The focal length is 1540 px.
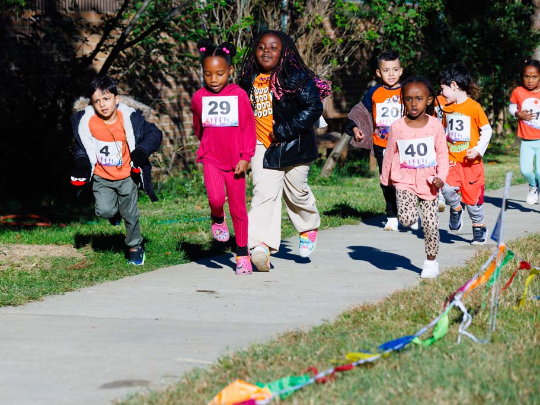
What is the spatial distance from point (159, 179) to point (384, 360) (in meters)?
16.9

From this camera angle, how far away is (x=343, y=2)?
2506cm

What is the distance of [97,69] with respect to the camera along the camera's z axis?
24.0 metres

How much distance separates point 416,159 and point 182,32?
41.9 feet

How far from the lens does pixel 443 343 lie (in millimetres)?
8587

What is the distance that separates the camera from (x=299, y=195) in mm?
13064

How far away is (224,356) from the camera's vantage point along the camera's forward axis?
27.7 ft

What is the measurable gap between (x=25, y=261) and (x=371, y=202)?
7.26 meters

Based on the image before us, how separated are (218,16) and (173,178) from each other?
2647mm

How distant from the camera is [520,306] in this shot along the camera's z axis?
32.9ft

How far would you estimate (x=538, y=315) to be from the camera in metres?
9.62

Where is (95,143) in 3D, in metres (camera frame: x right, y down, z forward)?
(-1.50, -0.51, 13.21)

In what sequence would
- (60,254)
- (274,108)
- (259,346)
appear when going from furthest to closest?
(60,254)
(274,108)
(259,346)

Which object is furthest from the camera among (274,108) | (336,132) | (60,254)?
(336,132)

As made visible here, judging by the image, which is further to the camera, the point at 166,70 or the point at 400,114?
the point at 166,70

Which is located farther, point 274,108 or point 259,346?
point 274,108

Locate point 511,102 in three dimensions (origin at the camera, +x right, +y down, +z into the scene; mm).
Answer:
(2968, -1232, 19013)

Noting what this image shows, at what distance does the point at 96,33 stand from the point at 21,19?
5.91ft

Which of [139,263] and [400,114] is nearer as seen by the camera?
[139,263]

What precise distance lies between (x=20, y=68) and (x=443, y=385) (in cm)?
1515

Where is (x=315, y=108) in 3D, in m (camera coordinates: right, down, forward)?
(0.37, -0.76, 12.51)

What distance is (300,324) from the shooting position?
973 cm

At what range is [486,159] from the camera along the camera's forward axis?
1207 inches
